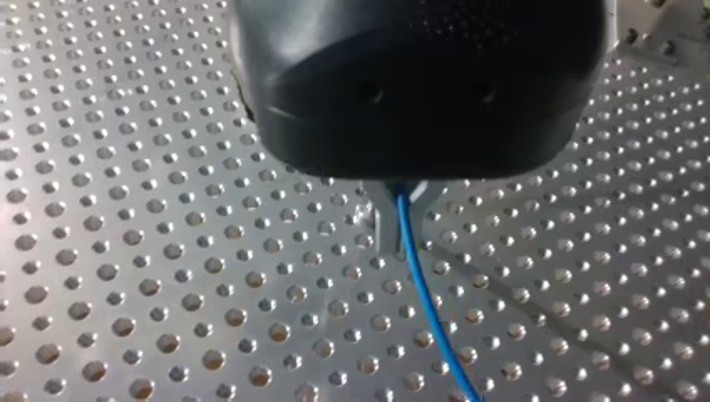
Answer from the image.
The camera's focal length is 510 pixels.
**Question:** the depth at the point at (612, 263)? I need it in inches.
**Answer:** About 10.6 in

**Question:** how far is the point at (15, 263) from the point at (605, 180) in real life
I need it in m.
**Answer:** About 0.310 m

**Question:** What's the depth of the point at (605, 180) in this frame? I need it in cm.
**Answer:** About 30.5 cm

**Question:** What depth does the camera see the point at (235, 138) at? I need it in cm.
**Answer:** About 28.4 cm

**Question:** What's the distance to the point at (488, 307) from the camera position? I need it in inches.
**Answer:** About 9.5 in

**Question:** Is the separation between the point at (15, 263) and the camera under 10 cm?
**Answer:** No

